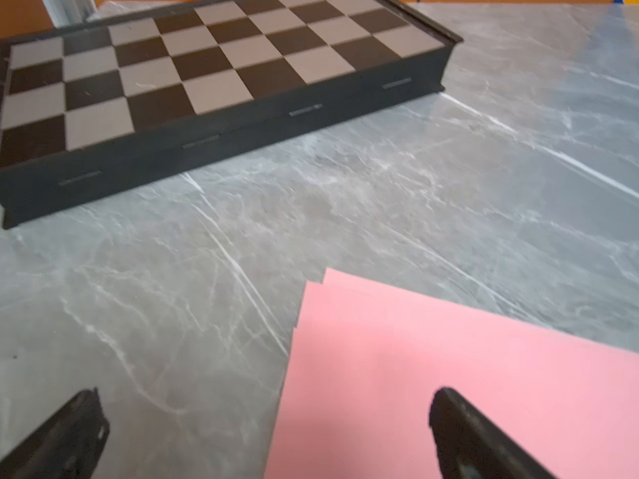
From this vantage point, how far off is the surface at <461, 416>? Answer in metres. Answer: 0.097 m
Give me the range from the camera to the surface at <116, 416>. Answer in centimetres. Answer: 13.2 cm
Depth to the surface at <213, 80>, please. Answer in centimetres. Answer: 20.6 cm
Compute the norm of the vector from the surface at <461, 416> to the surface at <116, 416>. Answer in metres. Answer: 0.123 m
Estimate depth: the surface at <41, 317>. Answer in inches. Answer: 5.9 in
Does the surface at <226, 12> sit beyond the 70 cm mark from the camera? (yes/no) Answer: No
